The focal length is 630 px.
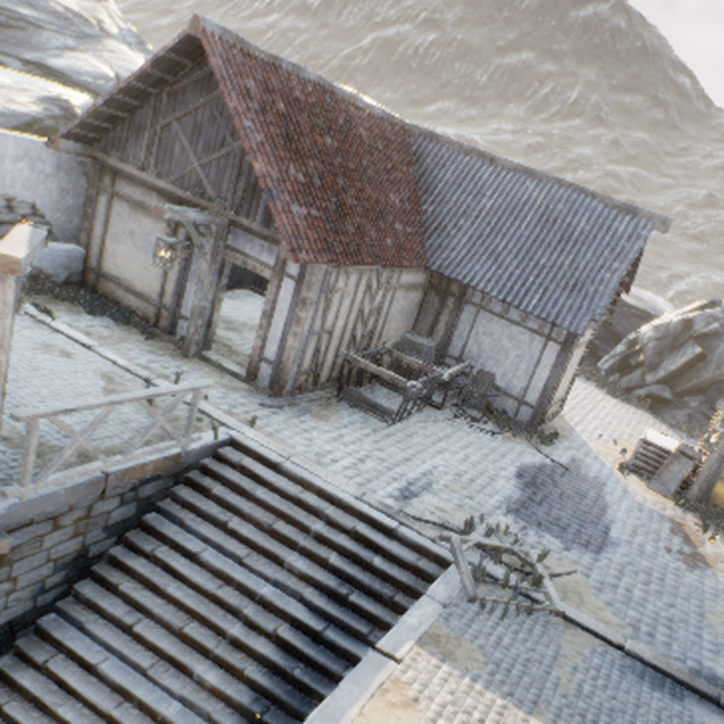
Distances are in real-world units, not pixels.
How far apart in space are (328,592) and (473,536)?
250 cm

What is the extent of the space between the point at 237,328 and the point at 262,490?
695 cm

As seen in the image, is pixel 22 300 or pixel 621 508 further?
pixel 621 508

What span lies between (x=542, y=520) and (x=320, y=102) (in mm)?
9974

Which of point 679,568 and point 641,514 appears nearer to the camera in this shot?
point 679,568

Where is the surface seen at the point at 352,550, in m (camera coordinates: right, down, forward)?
(-0.11, 2.89, 9.60)

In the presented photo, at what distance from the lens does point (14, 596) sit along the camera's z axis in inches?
347

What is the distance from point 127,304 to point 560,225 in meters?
10.2

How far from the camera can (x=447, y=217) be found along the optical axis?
54.9 feet

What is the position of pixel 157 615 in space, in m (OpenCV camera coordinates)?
(-2.79, 3.60, 9.24)

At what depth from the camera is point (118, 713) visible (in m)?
8.41

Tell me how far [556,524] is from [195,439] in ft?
21.6

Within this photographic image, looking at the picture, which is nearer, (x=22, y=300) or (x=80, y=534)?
(x=22, y=300)

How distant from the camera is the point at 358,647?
8670 millimetres

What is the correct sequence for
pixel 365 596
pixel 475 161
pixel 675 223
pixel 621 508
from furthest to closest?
pixel 675 223
pixel 475 161
pixel 621 508
pixel 365 596

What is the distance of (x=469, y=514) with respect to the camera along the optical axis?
35.7 ft

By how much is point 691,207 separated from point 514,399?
70.7 metres

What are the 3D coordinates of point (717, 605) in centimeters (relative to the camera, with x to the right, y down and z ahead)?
(637, 438, 1019)

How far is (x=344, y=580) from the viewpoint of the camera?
943 centimetres

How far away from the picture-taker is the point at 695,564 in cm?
1150

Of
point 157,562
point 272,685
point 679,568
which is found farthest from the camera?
point 679,568

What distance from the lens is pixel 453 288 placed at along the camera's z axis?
54.7ft

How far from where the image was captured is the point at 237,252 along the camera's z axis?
13225 mm
